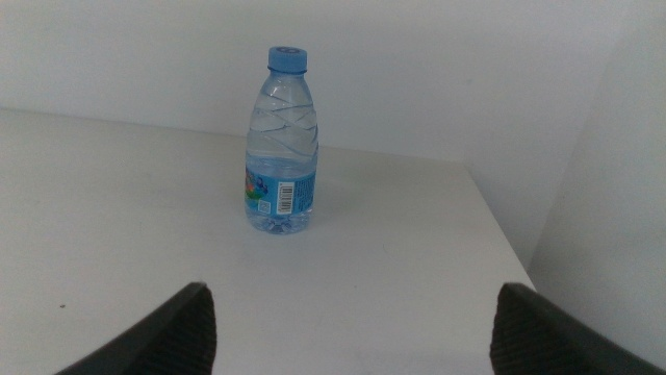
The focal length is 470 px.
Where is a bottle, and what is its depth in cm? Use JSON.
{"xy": [283, 144], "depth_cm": 41.6}
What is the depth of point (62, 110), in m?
0.63
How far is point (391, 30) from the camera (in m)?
0.58
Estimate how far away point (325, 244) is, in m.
0.45
